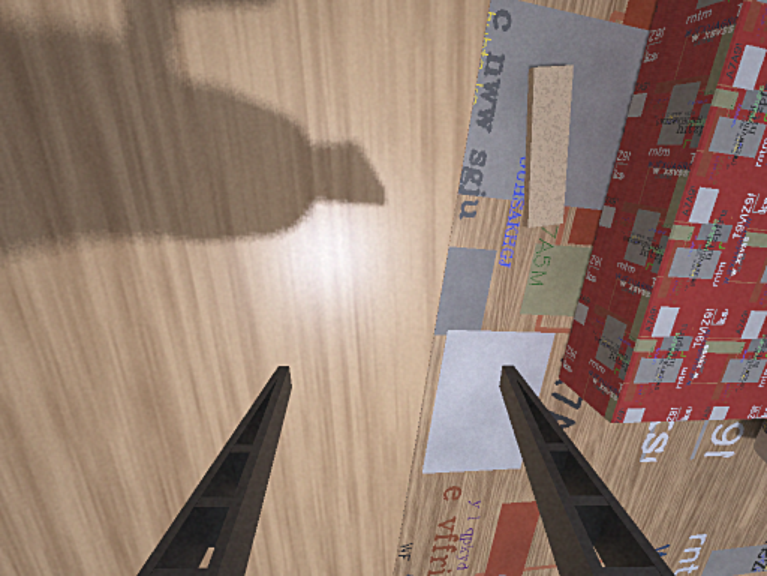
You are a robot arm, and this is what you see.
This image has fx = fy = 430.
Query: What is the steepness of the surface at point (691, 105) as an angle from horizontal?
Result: Approximately 90°
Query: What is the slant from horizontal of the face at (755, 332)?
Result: Approximately 0°
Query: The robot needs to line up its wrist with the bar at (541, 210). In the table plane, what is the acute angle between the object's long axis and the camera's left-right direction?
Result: Approximately 86°
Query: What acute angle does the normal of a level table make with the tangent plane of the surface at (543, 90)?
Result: Approximately 90°
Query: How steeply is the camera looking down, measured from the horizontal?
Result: Approximately 68°
